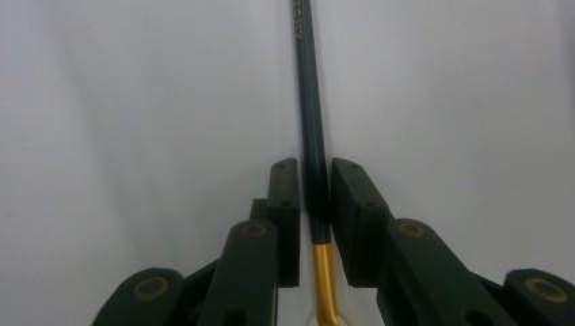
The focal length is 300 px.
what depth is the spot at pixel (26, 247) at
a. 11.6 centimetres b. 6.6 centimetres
a. 11.6 centimetres

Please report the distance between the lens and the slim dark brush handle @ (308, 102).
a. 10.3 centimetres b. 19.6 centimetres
a. 10.3 centimetres

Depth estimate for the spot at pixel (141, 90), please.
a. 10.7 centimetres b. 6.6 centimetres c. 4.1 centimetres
a. 10.7 centimetres

